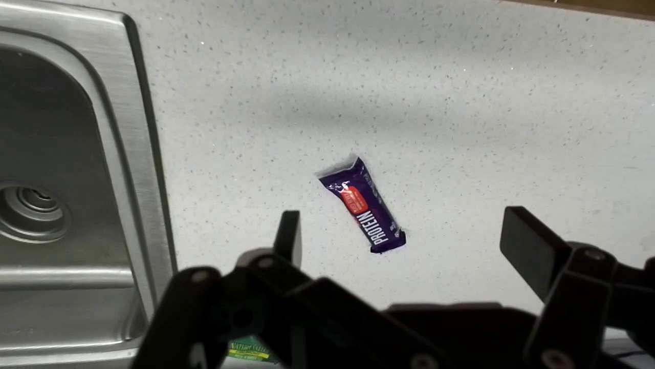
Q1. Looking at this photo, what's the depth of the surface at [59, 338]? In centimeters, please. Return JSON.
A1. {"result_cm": 53.6}

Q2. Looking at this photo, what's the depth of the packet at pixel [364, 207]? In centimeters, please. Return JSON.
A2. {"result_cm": 40.7}

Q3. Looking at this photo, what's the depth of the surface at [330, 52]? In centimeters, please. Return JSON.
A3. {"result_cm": 31.7}

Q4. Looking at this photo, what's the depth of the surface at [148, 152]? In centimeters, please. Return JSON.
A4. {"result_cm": 34.7}

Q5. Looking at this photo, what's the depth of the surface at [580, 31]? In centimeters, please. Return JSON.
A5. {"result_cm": 33.7}

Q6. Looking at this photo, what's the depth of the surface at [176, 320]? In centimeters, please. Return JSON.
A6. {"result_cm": 8.9}

